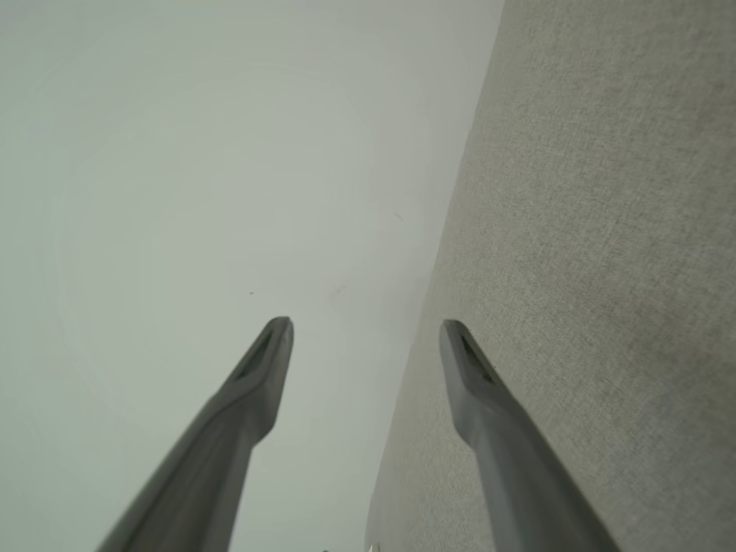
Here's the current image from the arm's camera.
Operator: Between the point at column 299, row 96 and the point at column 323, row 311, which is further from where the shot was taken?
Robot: point at column 323, row 311
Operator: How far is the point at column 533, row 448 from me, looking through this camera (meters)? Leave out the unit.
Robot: 0.07
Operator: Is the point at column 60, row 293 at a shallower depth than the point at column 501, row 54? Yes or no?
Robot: No
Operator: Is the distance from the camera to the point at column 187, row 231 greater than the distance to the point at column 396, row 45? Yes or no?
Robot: Yes
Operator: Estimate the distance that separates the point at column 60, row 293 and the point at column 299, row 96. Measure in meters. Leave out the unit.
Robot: 0.59
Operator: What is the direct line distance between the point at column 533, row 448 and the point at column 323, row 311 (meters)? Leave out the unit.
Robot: 0.70
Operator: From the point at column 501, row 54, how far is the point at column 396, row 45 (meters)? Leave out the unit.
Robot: 0.31
